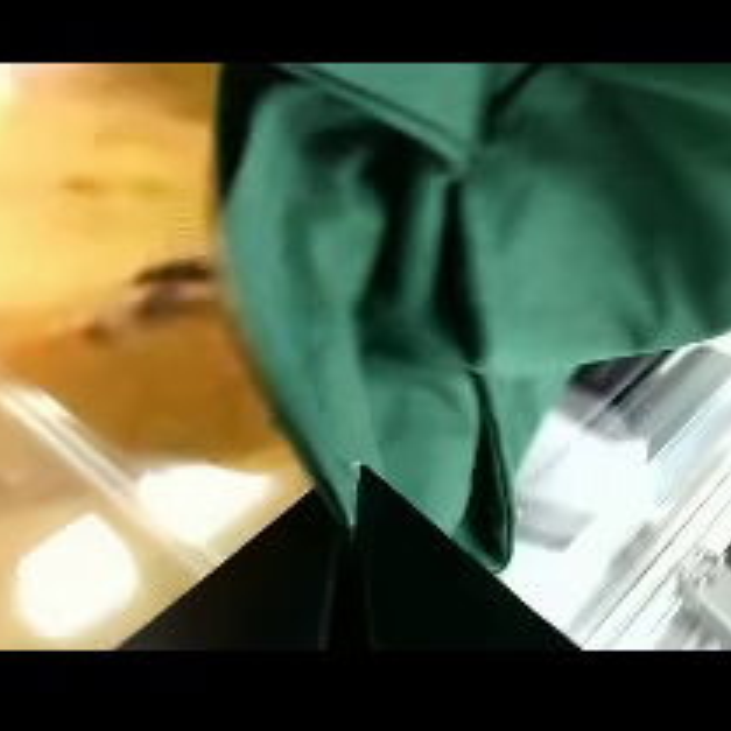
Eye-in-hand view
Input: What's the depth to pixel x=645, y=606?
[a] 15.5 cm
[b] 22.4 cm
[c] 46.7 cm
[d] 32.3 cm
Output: c
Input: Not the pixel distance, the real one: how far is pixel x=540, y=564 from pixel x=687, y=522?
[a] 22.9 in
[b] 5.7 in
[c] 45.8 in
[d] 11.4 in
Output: b
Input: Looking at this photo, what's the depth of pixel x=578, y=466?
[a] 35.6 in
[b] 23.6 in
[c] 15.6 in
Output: c
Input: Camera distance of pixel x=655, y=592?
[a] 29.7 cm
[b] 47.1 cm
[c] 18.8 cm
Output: b
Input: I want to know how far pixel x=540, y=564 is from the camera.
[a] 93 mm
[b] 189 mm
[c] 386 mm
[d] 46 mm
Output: c
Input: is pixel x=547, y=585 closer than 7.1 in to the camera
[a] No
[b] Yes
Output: a
